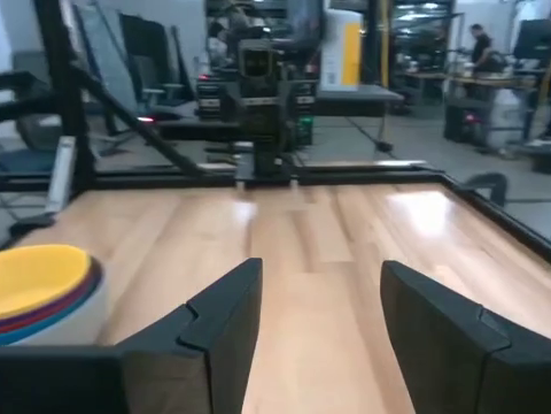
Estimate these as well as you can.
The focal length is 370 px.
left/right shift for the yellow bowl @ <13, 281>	Left by 29 centimetres.
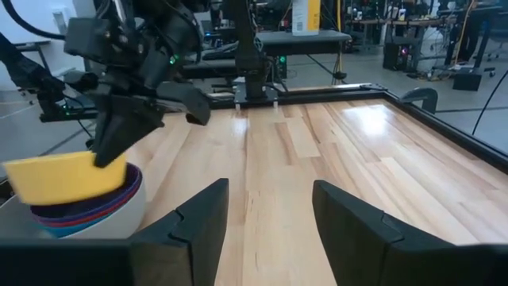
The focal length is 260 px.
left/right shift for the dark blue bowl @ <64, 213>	Left by 22 centimetres.
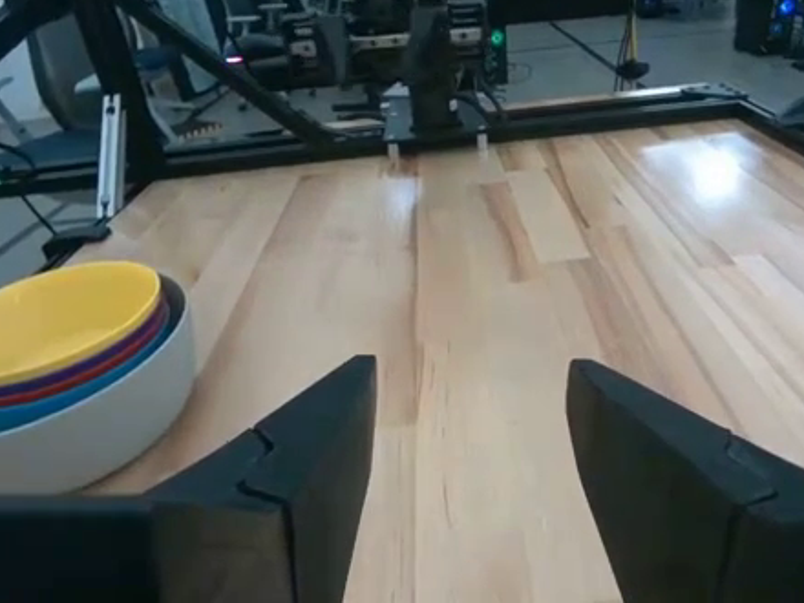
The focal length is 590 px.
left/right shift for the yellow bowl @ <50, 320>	Left by 25 centimetres.
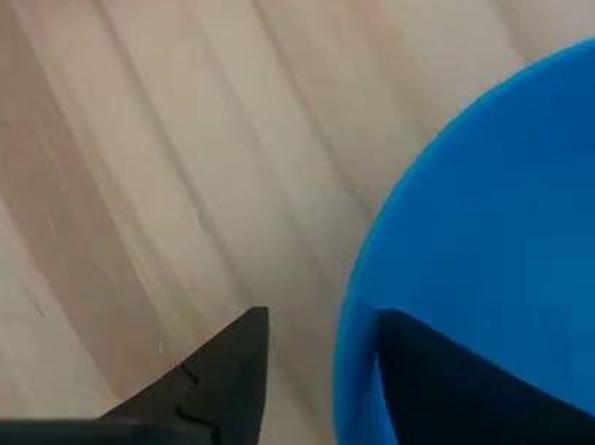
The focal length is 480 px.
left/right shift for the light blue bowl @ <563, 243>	Right by 6 centimetres.
